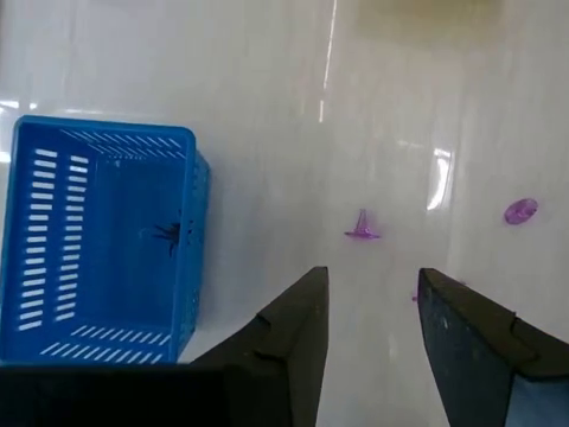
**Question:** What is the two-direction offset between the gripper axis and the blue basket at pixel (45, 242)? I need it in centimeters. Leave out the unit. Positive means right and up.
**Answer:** [-20.6, -4.6]

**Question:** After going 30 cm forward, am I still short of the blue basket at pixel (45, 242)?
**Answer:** no

